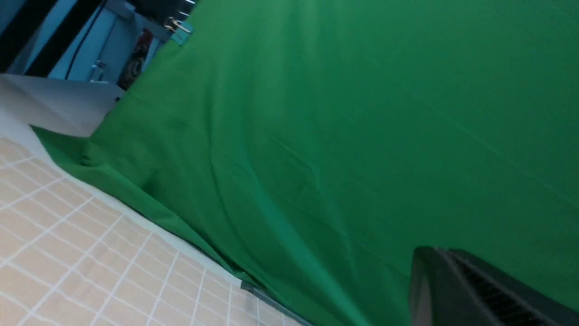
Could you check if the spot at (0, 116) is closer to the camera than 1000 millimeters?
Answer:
Yes.
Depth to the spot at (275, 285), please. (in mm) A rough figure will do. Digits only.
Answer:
678
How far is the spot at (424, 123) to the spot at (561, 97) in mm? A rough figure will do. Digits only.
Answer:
221
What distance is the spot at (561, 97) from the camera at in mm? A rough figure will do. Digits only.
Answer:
653
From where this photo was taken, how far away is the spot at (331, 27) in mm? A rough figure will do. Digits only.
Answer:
625
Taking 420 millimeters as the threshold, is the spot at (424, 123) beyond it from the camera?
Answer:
Yes.
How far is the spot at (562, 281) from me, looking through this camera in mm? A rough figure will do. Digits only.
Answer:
714
